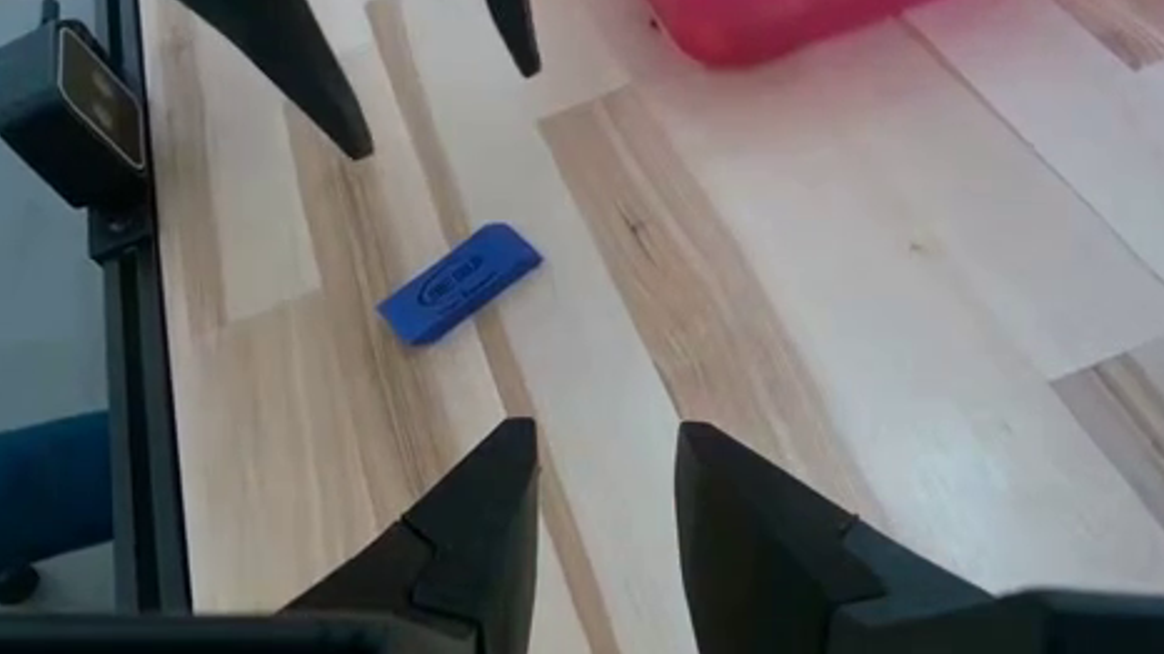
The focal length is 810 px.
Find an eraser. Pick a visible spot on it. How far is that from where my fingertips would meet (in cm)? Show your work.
Where the fingertips would meet: at (603, 452), depth ≈ 10.9 cm
Eraser: at (460, 283), depth ≈ 25.2 cm
Forward = object depth - fingertip depth = 25.2 - 10.9 = 14.3 cm
Right of the fingertips ≈ -3.0 cm
Down from the fingertips ≈ -2.8 cm
Total distance = sqrt(forward^2 + right^2 + down^2) = sqrt(14.3^2 + (-3.0)^2 + (-2.8)^2) = 14.9 cm
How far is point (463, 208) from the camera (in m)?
0.275
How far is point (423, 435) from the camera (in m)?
0.232
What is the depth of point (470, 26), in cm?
32.6
